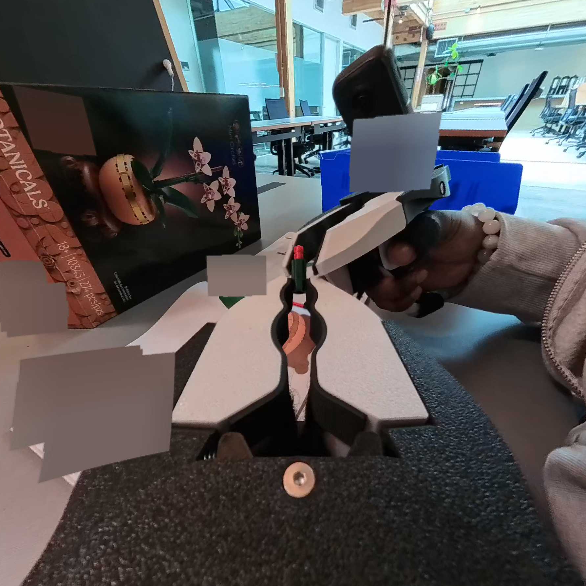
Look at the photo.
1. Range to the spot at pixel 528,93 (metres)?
Close to 1.468 metres.
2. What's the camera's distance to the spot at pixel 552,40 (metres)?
Approximately 4.790 metres.
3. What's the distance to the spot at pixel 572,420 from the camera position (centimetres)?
It's 16.8 centimetres away.
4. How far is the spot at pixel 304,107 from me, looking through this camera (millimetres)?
Approximately 4473 millimetres.
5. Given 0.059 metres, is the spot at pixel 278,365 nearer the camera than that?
nope
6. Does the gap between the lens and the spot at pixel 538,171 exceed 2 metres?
yep
